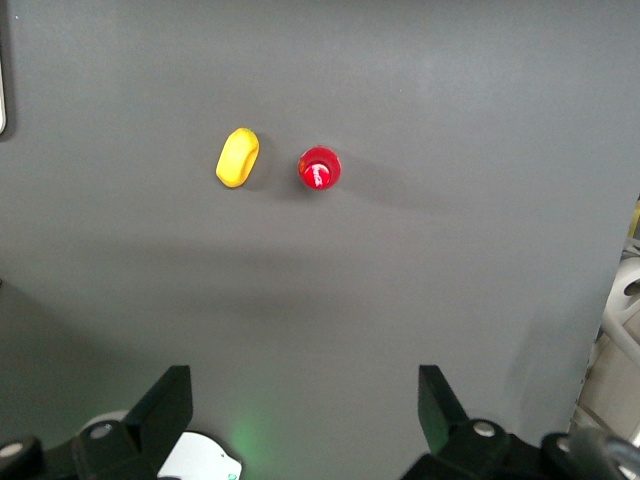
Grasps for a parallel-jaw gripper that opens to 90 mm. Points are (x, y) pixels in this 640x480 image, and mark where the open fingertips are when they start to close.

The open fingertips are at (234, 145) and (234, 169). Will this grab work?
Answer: No

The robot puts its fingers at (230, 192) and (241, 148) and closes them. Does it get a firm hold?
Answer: No

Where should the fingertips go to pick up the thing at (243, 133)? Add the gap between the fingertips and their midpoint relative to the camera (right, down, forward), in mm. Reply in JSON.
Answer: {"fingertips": [[219, 147], [260, 165]], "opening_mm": 61, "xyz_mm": [-119, -118, 542]}

